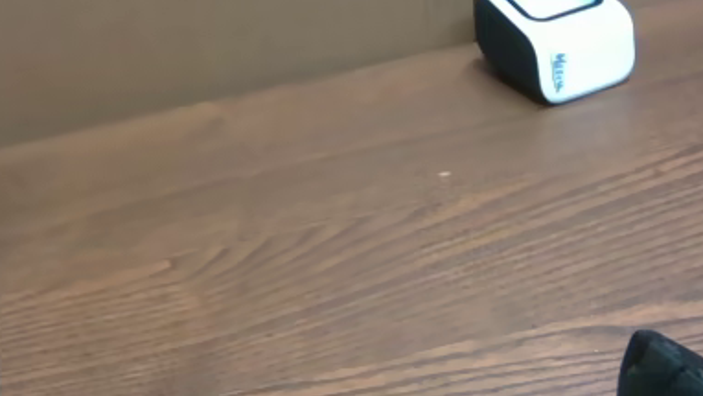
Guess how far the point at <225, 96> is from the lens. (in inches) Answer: 23.9
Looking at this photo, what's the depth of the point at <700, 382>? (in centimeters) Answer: 7.9
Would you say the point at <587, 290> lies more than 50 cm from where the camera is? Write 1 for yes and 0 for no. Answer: 0
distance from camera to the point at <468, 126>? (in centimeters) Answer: 48.4
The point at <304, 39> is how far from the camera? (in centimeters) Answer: 59.3
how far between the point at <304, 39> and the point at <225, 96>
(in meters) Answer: 0.101
